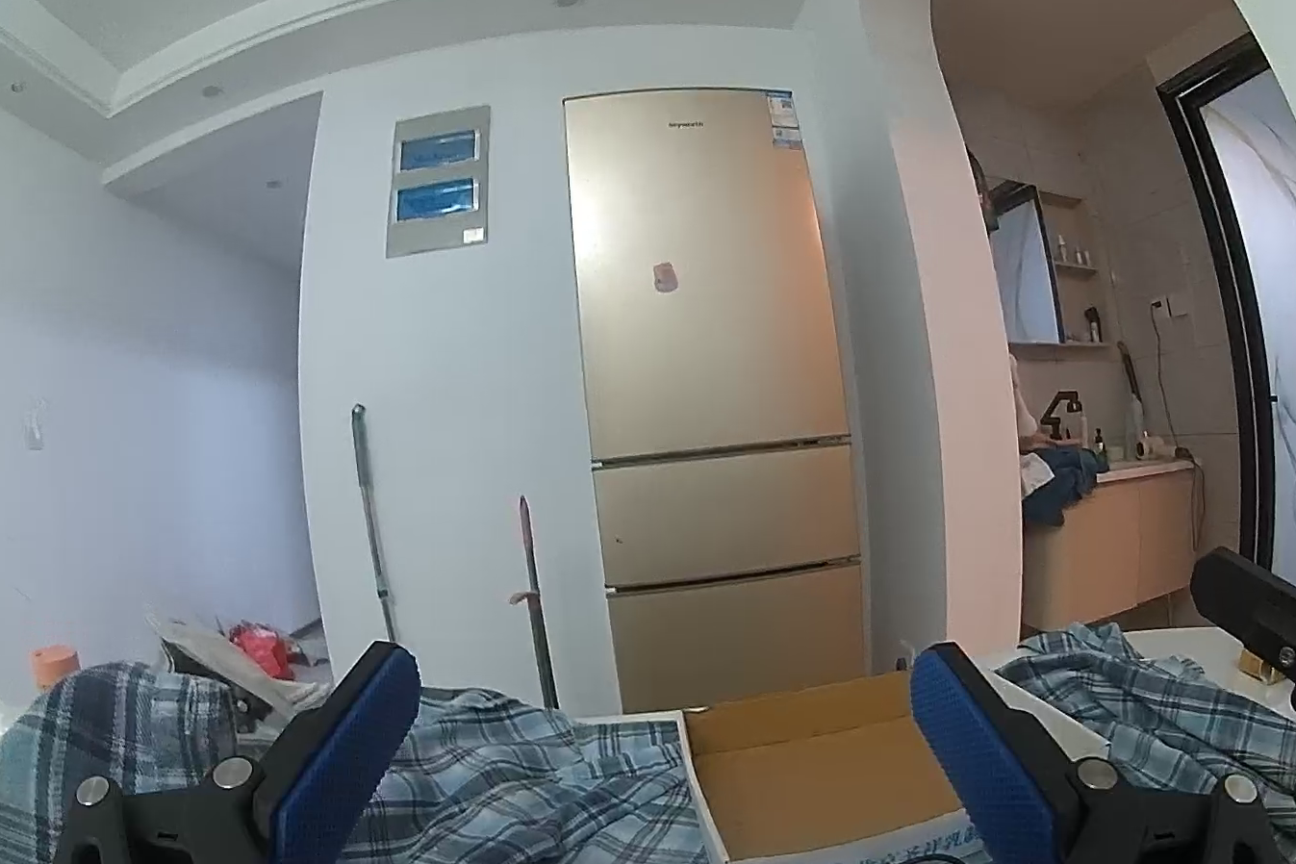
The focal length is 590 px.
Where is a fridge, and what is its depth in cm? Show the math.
Position in the image: (723, 456)
Opposite edges: (587, 407), (841, 380)
Size in the image = √((841 − 587)² + (407 − 380)²) = 255 px
Physical size ≈ 50.9 cm
Distance = focal length × physical size / size in the image = 590 × 50.9 / 255 = 117.8 cm
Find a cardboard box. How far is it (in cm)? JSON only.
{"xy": [813, 786], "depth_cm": 34.1}
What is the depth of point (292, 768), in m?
0.07
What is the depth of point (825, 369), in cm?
115.3
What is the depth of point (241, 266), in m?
2.66
